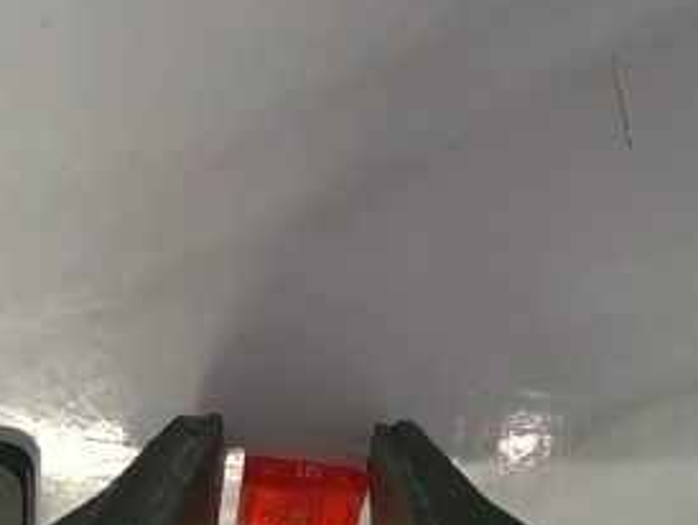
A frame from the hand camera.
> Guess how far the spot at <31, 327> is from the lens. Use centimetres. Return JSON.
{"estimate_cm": 14.3}
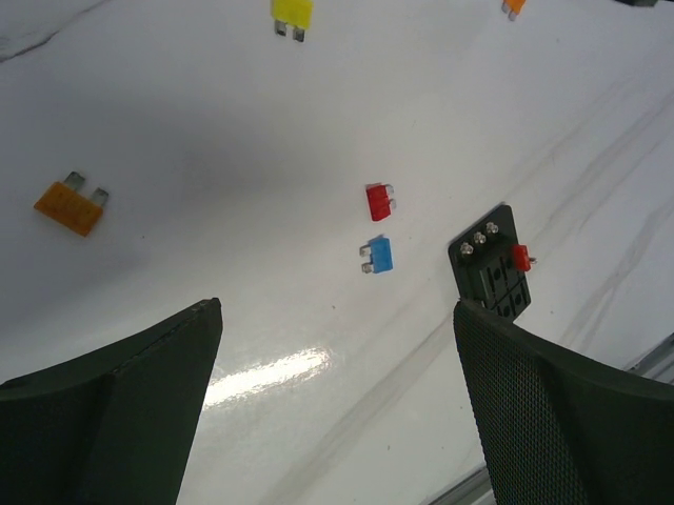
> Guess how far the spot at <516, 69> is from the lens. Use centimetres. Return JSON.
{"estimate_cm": 29.8}
